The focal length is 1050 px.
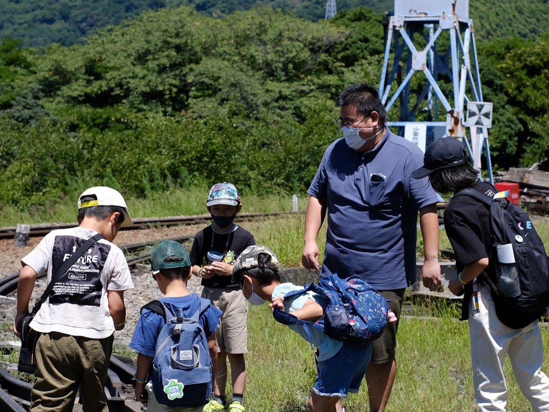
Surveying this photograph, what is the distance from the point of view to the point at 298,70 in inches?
2276

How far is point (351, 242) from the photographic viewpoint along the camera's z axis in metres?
6.19

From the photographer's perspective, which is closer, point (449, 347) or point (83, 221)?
point (83, 221)

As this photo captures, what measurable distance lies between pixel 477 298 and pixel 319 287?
899 mm

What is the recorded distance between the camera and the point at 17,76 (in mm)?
63249

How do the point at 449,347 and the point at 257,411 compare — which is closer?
the point at 257,411

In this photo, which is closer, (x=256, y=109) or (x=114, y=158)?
(x=114, y=158)

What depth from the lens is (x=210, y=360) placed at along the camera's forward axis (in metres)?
5.93

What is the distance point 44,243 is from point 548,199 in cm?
2241

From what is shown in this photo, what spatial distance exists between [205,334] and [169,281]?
1.07 feet

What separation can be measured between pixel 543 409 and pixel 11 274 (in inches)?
405

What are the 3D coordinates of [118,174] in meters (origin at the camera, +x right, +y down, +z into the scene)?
(-3.73, -0.75, 25.26)

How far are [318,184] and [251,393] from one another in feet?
6.84

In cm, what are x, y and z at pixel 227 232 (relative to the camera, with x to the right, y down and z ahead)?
(-31, 18, 710)

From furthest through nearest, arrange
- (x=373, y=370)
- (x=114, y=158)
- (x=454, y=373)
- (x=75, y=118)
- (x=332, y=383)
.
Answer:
1. (x=75, y=118)
2. (x=114, y=158)
3. (x=454, y=373)
4. (x=373, y=370)
5. (x=332, y=383)

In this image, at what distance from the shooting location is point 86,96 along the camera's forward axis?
185ft

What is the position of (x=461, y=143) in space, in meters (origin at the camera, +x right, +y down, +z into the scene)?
(1.02, -0.34, 5.72)

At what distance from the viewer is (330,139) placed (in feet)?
93.0

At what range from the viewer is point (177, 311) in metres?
5.27

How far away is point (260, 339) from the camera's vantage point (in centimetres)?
977

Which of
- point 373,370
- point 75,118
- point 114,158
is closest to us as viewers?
point 373,370

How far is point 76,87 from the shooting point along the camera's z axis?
5597cm

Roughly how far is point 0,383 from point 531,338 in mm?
4499
